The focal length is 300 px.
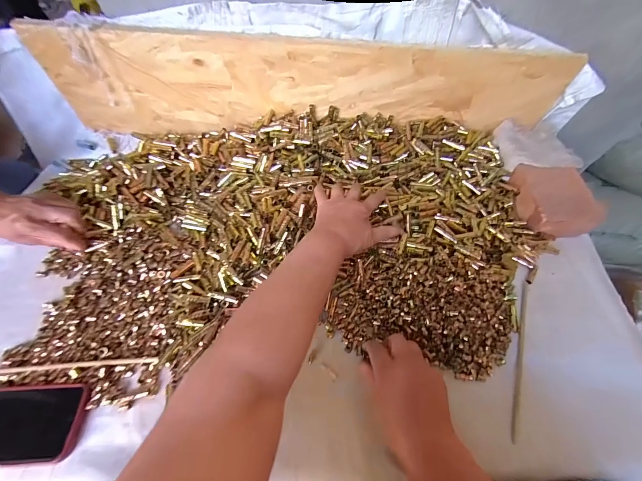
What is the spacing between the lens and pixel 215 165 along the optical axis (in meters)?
0.532

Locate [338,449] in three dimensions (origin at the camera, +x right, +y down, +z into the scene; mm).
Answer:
(20, 240, 344)

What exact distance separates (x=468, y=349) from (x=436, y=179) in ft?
0.995

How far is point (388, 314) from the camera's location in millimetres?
424

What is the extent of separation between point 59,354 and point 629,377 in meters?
0.755

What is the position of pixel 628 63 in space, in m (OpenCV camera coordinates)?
(0.517, -0.298, 0.504)

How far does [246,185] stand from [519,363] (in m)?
0.489

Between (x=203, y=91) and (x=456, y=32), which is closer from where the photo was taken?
(x=456, y=32)

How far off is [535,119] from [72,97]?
32.98 inches

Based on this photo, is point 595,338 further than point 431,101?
No

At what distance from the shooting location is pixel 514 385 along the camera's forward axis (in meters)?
0.392

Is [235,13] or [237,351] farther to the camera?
[235,13]

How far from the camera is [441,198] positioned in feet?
1.769

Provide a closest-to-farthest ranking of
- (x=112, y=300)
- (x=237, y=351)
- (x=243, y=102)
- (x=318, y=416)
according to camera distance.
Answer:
(x=237, y=351) → (x=318, y=416) → (x=112, y=300) → (x=243, y=102)

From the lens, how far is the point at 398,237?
0.486 meters

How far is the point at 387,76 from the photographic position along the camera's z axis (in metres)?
0.507

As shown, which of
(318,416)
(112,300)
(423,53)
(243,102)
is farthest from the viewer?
(243,102)

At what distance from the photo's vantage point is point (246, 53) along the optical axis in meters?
0.459

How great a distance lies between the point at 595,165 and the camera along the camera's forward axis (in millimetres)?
728

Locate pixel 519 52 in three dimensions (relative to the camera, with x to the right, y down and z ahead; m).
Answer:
(0.317, -0.301, 0.479)

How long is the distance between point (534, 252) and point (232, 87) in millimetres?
577

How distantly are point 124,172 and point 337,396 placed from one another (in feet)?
1.614

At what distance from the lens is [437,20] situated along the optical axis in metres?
0.446
